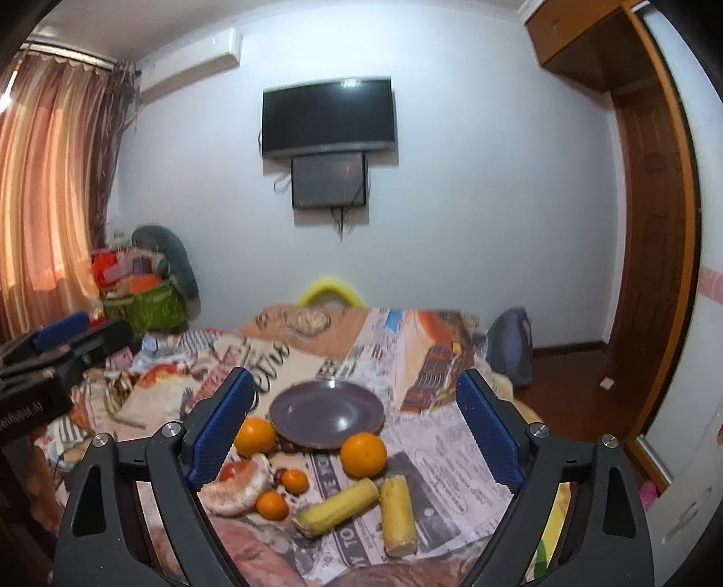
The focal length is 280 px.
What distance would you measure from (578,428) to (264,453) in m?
1.461

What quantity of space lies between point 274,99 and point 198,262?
1100 mm

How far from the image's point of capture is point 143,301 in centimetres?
124.4

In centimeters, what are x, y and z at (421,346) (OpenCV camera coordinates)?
(16.3, 11.2, 65.1)

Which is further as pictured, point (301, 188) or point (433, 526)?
point (301, 188)

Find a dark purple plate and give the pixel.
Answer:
(326, 413)

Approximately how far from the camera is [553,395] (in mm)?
1240

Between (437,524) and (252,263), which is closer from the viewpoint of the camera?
(437,524)

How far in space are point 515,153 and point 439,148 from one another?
1.563ft

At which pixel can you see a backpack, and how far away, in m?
(511, 348), 1.327 m

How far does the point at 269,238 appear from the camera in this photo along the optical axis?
4.987ft

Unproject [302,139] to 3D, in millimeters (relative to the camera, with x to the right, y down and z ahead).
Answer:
(-269, -841, 1288)

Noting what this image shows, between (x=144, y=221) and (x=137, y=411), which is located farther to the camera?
(x=144, y=221)

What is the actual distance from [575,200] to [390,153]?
4.071 feet

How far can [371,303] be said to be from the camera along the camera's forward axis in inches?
62.35

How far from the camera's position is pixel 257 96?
1283 mm

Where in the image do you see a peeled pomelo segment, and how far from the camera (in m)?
(234, 492), 0.248 m

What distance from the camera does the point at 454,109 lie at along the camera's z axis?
4.043 ft

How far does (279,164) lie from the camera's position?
4.591ft

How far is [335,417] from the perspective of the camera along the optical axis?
443 mm
